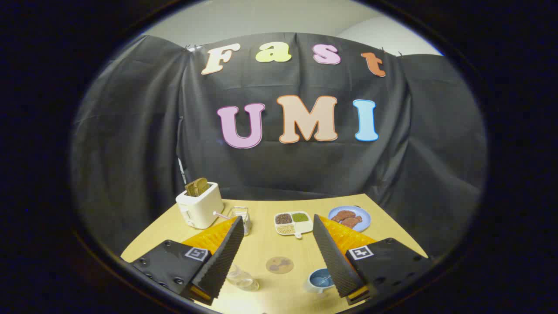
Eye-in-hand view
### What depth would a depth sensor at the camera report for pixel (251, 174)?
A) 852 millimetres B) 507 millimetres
A

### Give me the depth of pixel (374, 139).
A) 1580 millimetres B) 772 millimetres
B

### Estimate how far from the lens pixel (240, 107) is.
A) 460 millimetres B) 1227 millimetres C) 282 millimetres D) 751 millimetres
D

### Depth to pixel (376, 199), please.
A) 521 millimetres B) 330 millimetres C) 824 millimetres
C

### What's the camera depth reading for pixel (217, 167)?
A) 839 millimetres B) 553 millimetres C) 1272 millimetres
A

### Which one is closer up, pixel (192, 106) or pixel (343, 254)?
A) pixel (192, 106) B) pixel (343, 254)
B

